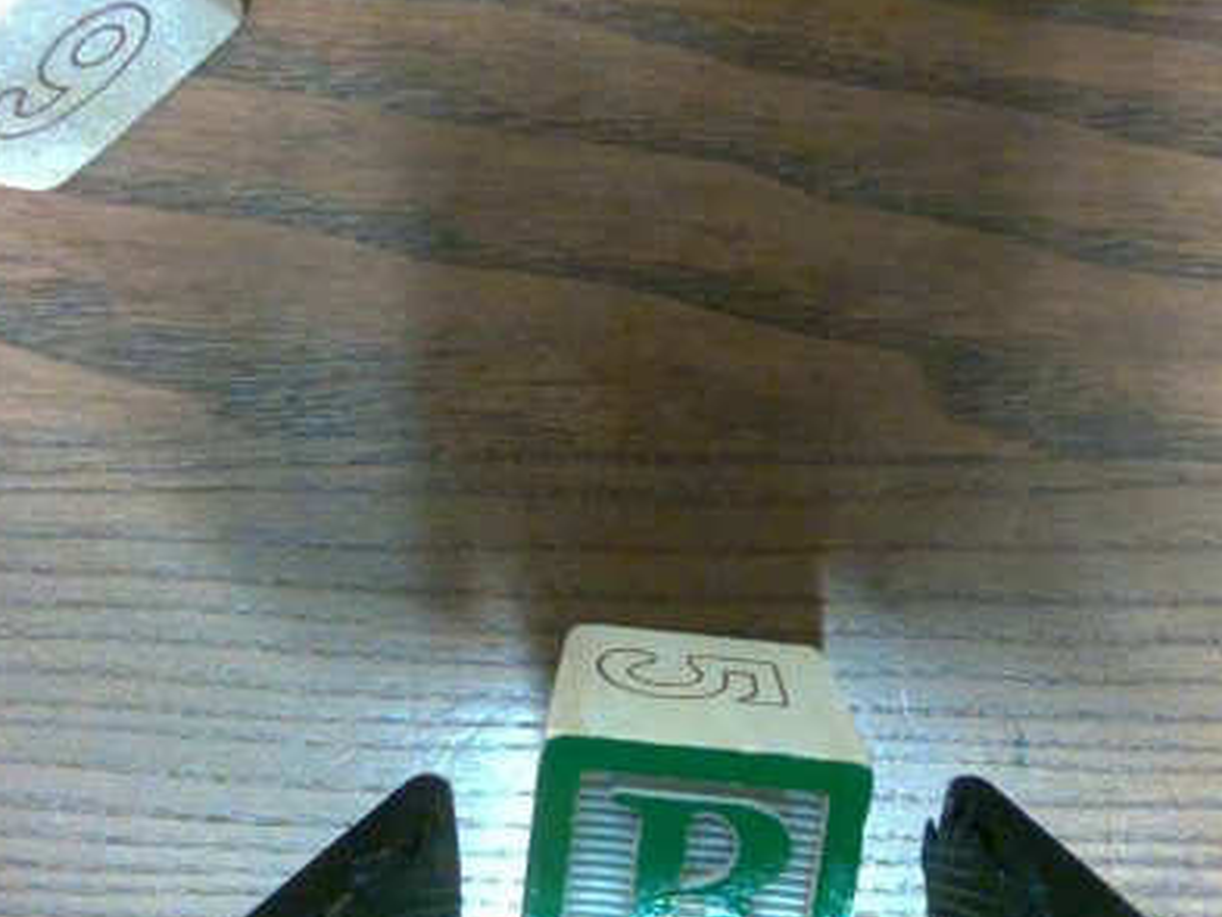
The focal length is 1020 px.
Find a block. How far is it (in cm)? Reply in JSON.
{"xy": [702, 793], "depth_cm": 8.8}
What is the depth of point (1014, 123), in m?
0.11
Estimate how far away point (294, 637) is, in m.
0.12
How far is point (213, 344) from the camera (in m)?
0.11
